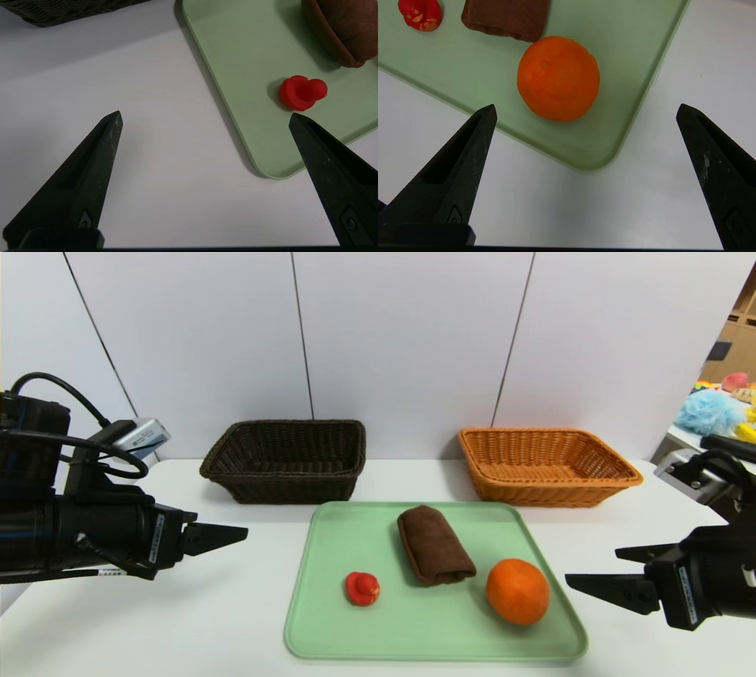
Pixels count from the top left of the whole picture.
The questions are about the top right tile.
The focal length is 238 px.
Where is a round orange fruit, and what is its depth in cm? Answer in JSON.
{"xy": [558, 77], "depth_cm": 18.9}
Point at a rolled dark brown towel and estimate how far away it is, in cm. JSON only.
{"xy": [507, 11], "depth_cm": 22.5}
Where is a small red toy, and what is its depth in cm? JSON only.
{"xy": [420, 10], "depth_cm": 26.7}
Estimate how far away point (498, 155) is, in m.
0.27
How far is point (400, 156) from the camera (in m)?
0.29
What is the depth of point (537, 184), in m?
0.26
